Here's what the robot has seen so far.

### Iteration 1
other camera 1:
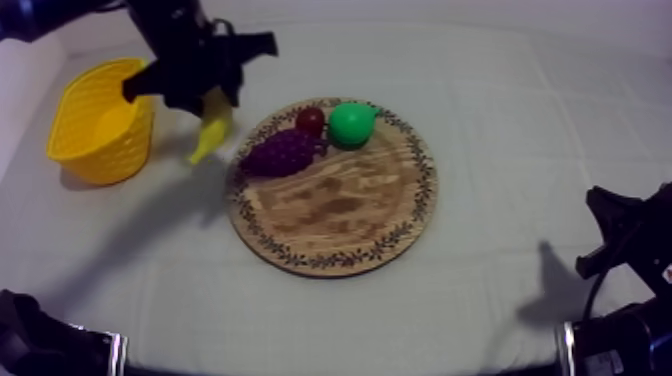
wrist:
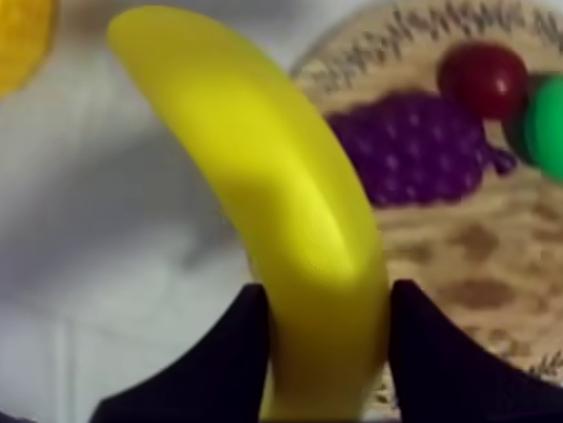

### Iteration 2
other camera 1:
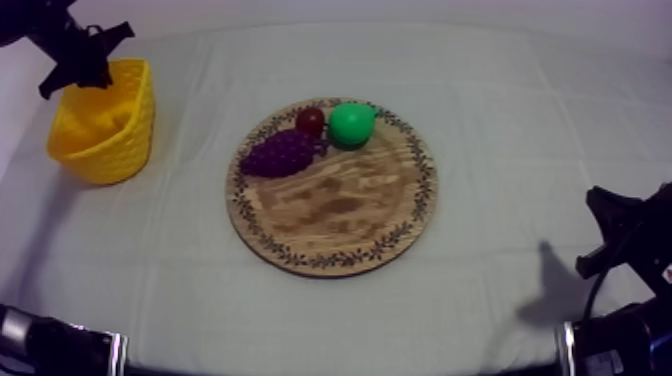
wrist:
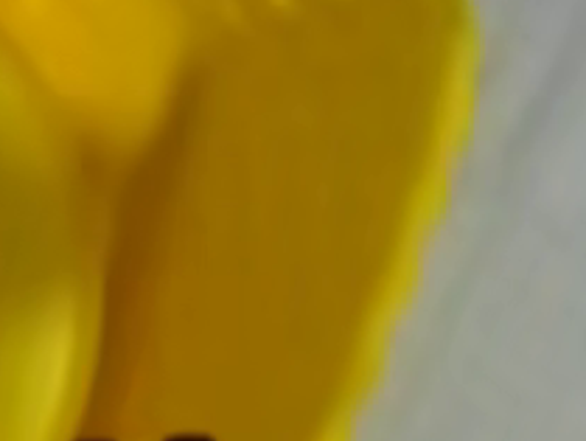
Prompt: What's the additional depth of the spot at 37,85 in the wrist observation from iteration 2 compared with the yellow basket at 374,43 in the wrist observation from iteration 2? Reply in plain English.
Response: Approximately 6.5 cm.

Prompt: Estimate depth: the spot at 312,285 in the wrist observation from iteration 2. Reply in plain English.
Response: Somewhere near 22.0 cm.

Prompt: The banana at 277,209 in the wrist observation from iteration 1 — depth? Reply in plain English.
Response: About 10.9 cm from the camera.

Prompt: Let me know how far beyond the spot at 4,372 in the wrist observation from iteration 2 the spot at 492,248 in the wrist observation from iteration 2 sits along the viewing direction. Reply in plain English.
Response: It's 5.9 cm farther away.

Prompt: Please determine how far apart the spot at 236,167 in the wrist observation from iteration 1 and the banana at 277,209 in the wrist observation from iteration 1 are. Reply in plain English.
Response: I get 1.3 cm.

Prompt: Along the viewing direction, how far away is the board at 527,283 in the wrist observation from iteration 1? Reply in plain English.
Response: 33.4 cm, roughly.

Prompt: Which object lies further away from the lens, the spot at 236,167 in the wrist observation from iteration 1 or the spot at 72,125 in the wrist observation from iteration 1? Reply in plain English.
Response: The spot at 72,125 in the wrist observation from iteration 1, it's more distant.

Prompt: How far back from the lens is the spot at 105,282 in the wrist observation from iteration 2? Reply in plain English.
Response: Estimated at 28.9 cm.

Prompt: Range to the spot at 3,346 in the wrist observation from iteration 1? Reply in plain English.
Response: About 35.1 cm.

